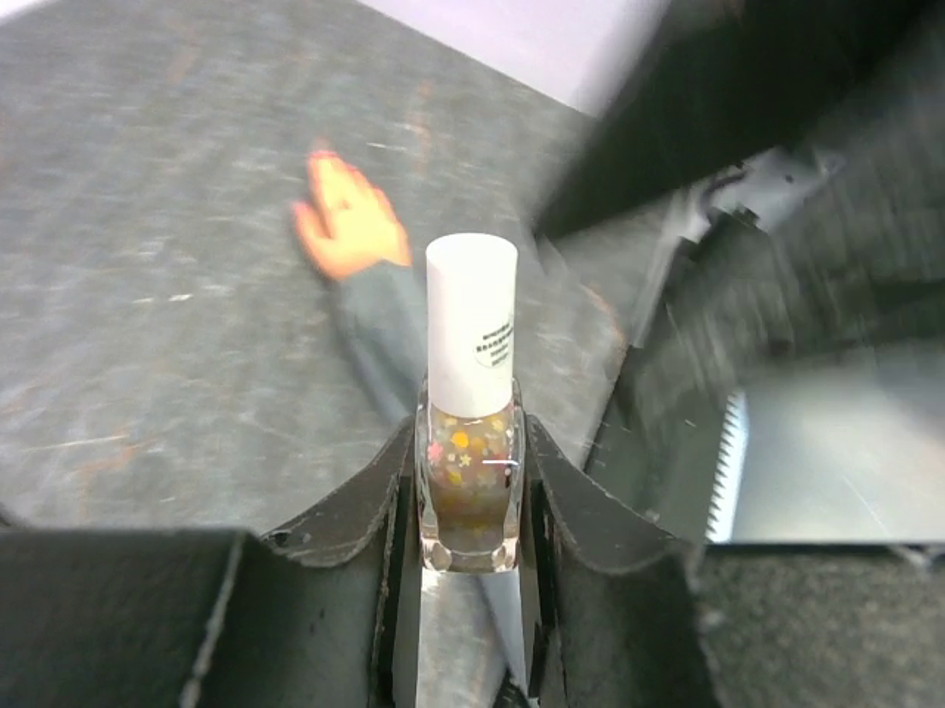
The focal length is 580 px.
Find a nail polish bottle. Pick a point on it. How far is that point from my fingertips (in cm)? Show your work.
Where the fingertips would meet: pixel (474, 428), depth: about 14.9 cm
Nail polish bottle: pixel (470, 419), depth: about 10.6 cm
Ahead = object depth - fingertip depth = 10.6 - 14.9 = -4.3 cm
Right of the fingertips: about 0.0 cm
Down from the fingertips: about -0.7 cm
Distance = sqrt(ahead^2 + right^2 + down^2) = sqrt((-4.3)^2 + 0.0^2 + (-0.7)^2) = 4.4 cm
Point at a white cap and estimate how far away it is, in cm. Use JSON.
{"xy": [470, 266], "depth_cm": 9.3}
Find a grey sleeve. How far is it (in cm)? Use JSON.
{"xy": [381, 301], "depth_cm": 45.2}
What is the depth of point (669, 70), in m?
0.112
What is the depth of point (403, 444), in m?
0.131
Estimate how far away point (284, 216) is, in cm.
53.8
